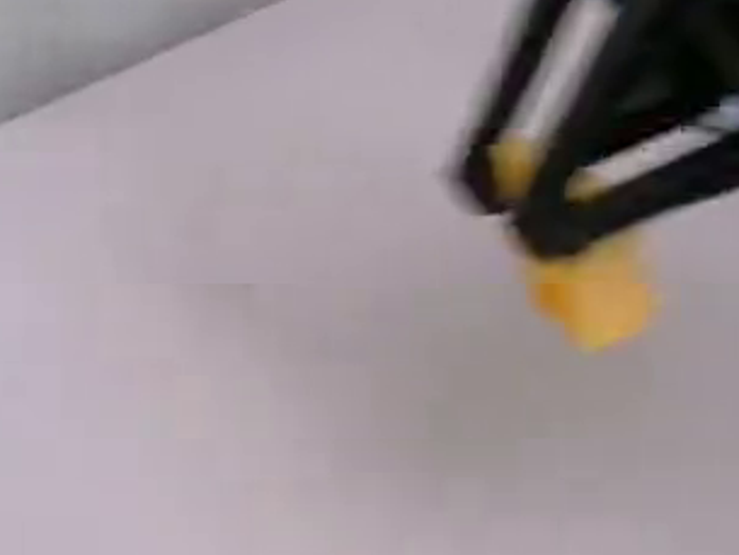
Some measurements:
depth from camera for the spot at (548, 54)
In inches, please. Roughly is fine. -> About 9 in from the camera.
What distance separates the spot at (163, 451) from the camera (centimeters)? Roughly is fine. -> Approximately 32 cm.
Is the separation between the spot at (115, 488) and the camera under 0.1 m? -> No
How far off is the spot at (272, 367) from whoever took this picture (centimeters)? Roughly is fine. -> Looks like 35 cm.
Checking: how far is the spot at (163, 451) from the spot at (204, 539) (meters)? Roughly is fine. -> Close to 0.04 m.
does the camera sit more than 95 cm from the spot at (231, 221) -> No
